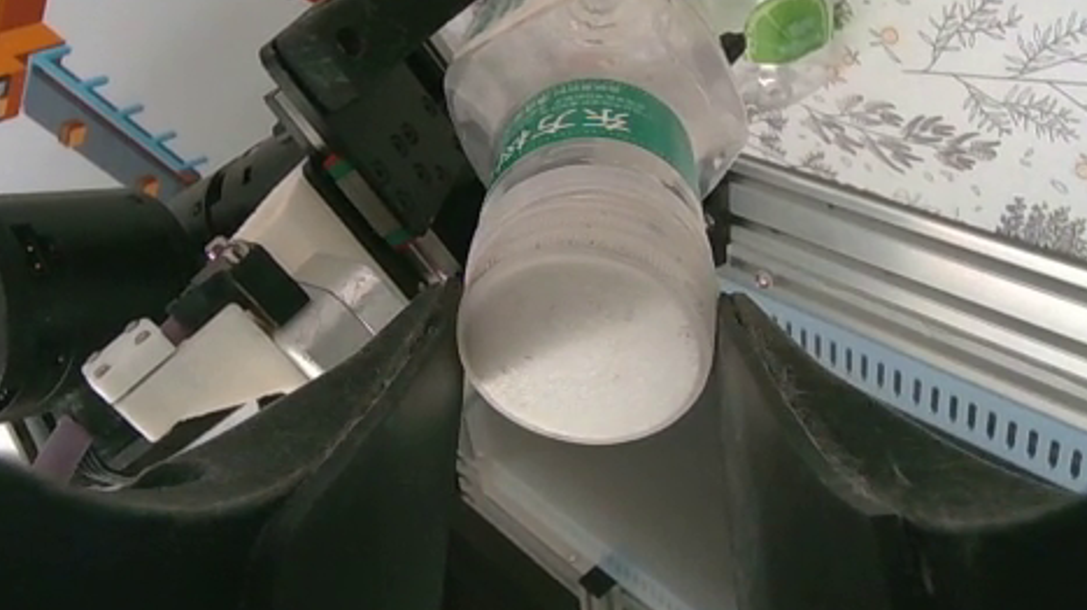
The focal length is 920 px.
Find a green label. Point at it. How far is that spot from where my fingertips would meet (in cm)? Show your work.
Where the fingertips would meet: at (589, 303), depth ≈ 14.9 cm
Green label: at (583, 108), depth ≈ 17.4 cm
Forward = object depth - fingertip depth = 17.4 - 14.9 = 2.5 cm
Right of the fingertips ≈ -0.2 cm
Down from the fingertips ≈ -3.4 cm
Distance = sqrt(forward^2 + right^2 + down^2) = sqrt(2.5^2 + (-0.2)^2 + (-3.4)^2) = 4.2 cm
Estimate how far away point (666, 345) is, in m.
0.14
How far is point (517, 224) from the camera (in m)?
0.14
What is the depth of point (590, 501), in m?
0.88
